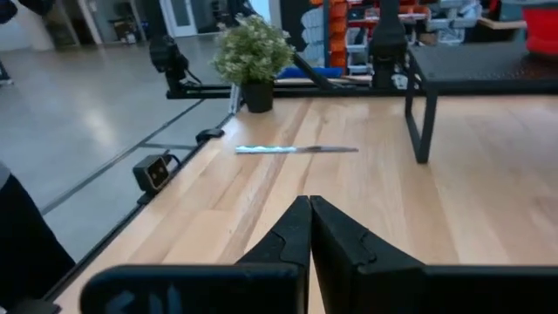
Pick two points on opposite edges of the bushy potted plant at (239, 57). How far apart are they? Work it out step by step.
True size ~ 13.3 cm
Endpoints: (219, 48), (276, 73)
Apparent size = sqrt((276 - 219)**2 + (73 - 48)**2) = 62 px
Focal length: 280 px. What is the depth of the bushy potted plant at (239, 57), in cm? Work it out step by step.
Distance = focal length * true size / apparent size = 280 * 13.3 / 62 = 60.1 cm
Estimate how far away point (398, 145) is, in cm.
50.9
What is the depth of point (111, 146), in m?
2.65
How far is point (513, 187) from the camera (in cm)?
38.1
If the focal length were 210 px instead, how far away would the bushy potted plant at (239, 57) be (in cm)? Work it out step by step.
Distance = focal length * true size / apparent size = 210 * 13.3 / 62 = 45.0 cm
